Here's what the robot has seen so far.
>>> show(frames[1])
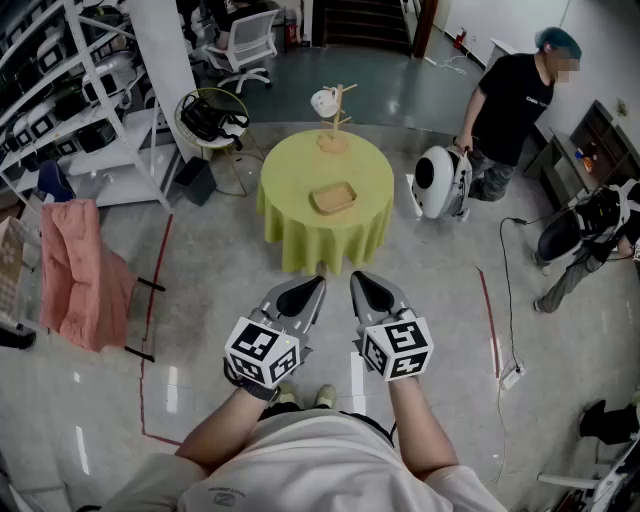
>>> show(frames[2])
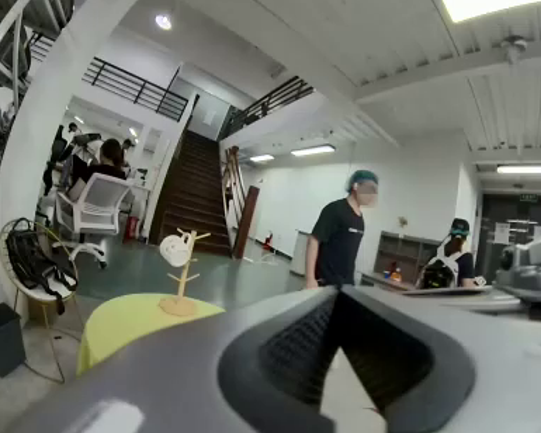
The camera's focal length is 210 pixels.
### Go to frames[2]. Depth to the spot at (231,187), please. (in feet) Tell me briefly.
Maybe 15.9 feet.

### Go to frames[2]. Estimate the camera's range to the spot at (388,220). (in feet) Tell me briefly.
Roughly 8.9 feet from the viewpoint.

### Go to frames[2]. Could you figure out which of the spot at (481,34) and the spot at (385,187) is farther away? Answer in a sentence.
The spot at (385,187) is deeper.

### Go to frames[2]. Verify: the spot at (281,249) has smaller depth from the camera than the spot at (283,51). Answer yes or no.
No

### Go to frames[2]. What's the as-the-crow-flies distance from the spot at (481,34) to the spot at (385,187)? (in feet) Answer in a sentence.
It comes to 7.7 feet.

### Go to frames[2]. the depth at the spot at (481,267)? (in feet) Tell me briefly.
Depth: 10.3 feet.

